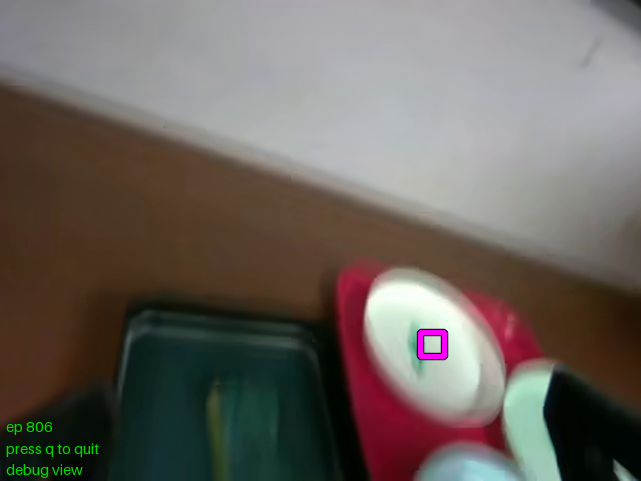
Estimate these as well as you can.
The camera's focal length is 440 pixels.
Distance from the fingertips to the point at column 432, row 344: 442 mm.
